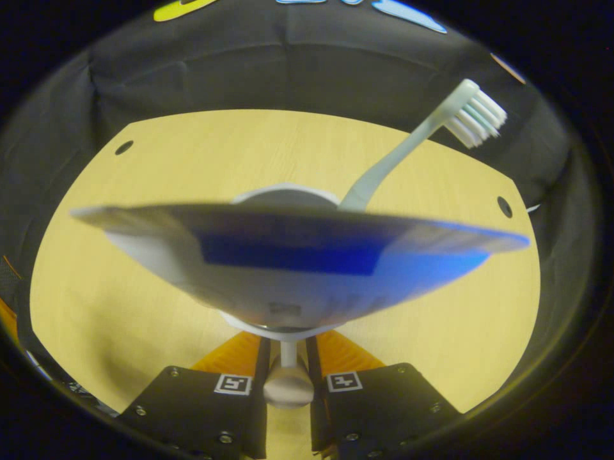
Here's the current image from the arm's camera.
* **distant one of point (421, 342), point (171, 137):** point (171, 137)
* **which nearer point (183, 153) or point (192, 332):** point (192, 332)
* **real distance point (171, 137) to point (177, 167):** 13.2 cm
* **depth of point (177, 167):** 26.4 cm
